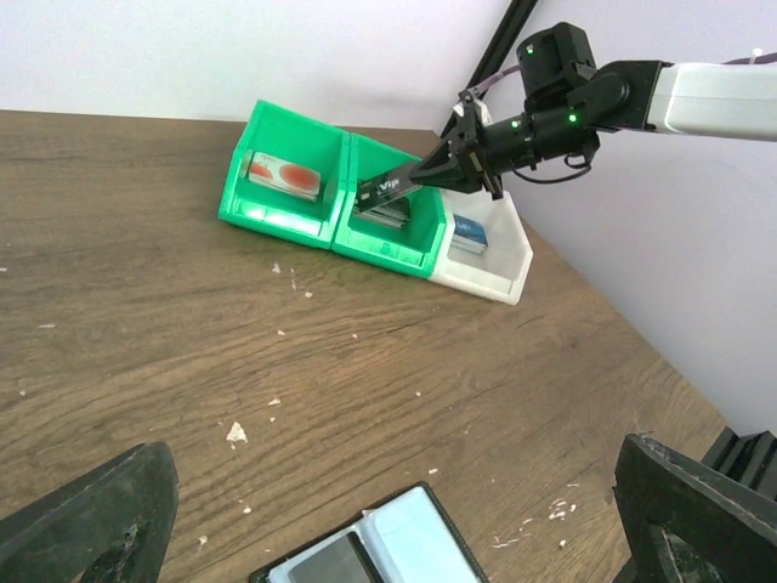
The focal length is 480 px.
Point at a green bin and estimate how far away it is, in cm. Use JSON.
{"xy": [279, 132], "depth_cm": 60.3}
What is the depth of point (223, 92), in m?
0.641
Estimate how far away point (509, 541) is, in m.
0.394
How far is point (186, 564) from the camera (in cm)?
29.2
